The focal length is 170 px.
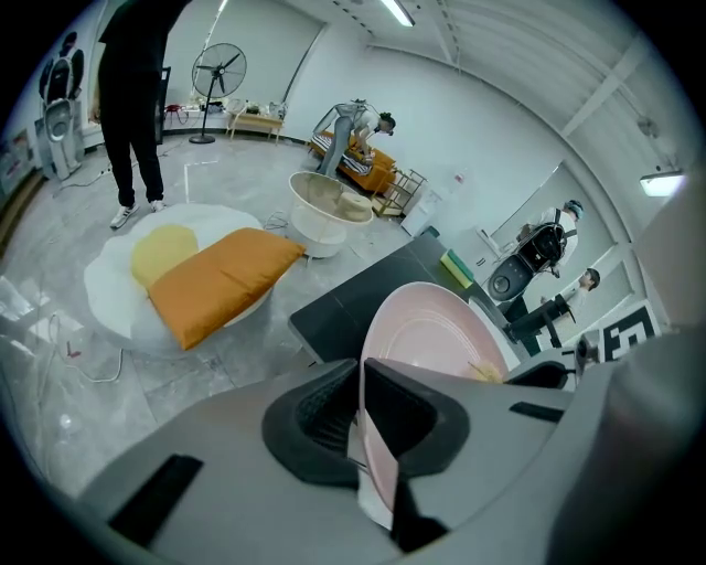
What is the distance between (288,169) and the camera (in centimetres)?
187.3

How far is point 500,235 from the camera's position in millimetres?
1973

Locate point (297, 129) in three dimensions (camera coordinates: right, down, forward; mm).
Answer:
(-1150, -2980, 2529)

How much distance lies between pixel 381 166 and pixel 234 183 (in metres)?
2.23

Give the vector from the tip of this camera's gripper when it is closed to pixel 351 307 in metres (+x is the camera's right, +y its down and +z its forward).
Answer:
(-0.012, -0.026, 0.051)

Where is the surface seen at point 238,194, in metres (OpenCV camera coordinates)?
(-1.016, -0.740, 1.183)

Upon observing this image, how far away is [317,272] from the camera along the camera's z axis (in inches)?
45.27

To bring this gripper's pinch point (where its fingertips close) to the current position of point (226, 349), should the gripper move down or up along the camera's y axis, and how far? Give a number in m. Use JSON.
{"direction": "down", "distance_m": 0.261}

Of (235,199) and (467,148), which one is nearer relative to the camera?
(235,199)

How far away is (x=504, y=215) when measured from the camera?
184.8 cm

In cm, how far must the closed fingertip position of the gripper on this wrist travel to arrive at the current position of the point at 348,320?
4.5

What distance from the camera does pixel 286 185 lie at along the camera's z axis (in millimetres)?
1606

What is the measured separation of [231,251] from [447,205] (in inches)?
110.77

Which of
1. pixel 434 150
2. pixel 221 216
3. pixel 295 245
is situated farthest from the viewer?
pixel 434 150

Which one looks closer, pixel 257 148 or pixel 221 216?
pixel 221 216

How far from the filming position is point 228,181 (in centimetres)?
120.7

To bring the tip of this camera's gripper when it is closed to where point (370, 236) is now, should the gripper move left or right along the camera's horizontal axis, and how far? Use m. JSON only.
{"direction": "right", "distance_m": 0.158}

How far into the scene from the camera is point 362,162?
2333mm

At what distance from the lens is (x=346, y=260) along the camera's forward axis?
1.38 m

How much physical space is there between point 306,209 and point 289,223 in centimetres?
29.5

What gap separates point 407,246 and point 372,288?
0.16 meters

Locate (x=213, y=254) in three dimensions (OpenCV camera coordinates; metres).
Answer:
(-0.501, -0.088, 0.479)

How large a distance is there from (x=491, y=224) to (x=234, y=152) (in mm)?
3708

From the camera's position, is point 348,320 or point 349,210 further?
point 349,210

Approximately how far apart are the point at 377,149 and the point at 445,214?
1648 mm

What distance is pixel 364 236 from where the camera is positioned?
175.3 centimetres

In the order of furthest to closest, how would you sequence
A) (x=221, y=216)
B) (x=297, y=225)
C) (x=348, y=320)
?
1. (x=297, y=225)
2. (x=221, y=216)
3. (x=348, y=320)
